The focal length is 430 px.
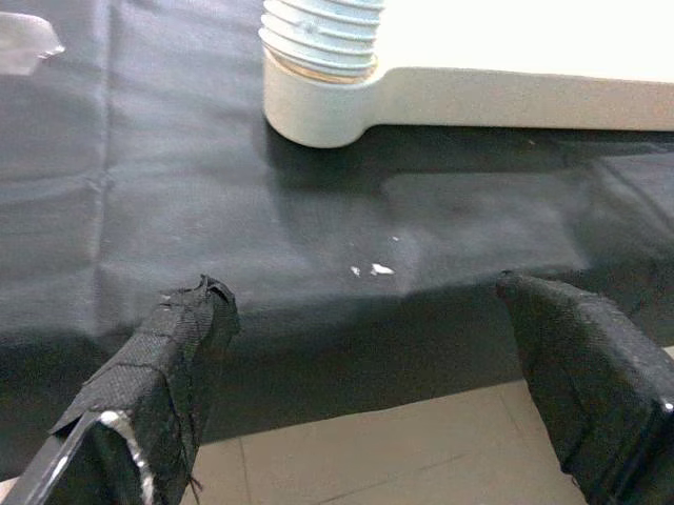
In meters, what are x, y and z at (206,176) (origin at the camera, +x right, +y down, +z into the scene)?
(-0.060, -0.034, 0.190)

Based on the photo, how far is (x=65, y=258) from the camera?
0.155 metres

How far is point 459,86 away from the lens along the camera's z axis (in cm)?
22.4

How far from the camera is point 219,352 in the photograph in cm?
9.1

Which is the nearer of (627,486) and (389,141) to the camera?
(627,486)

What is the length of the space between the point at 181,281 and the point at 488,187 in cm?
15.6

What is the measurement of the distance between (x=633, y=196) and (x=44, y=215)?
0.971 ft

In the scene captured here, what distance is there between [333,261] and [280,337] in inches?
1.44

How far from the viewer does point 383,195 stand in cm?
20.4

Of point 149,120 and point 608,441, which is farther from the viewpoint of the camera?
point 149,120

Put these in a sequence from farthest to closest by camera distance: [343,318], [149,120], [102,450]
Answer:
[149,120]
[343,318]
[102,450]

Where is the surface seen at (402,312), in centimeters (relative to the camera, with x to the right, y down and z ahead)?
(2.4, 2.4, 17.6)

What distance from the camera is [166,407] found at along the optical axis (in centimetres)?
6.8

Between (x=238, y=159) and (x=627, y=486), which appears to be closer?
(x=627, y=486)

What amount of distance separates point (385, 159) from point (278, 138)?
2.16 inches

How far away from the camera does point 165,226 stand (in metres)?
0.170

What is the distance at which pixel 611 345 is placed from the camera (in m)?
0.070

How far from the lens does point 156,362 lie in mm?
67

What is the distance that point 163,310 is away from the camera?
0.262 feet

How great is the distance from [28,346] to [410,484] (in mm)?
765

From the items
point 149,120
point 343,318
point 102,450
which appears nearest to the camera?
point 102,450

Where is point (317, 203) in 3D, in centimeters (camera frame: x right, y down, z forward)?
(-1.1, -2.2, 19.2)
